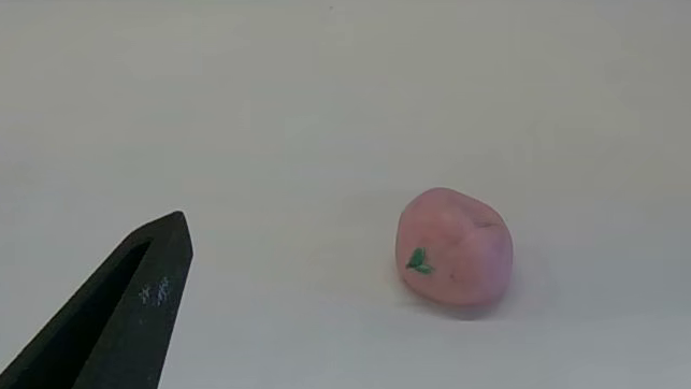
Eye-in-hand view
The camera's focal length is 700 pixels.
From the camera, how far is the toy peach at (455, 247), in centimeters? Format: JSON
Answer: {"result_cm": 31}
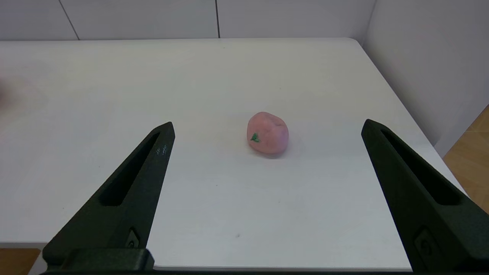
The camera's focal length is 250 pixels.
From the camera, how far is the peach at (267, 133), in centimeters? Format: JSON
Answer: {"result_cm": 31}
